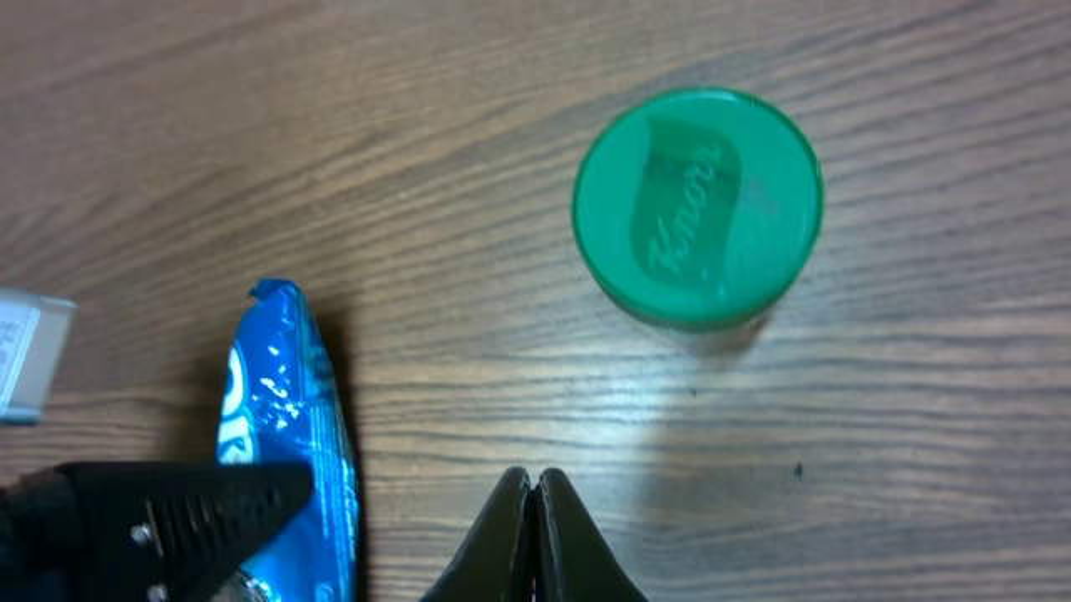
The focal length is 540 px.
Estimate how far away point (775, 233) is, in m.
0.137
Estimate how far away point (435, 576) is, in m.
0.232
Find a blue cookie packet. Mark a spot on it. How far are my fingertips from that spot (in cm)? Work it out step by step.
Where the fingertips would meet: pixel (529, 497), depth ≈ 9.5 cm
Blue cookie packet: pixel (280, 420), depth ≈ 23.0 cm
Ahead = object depth - fingertip depth = 23.0 - 9.5 = 13.5 cm
Right of the fingertips ≈ -10.6 cm
Down from the fingertips ≈ 1.7 cm
Total distance = √(ahead² + right² + down²) = √(13.5² + (-10.6)² + 1.7²) = 17.2 cm
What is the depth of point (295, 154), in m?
0.292
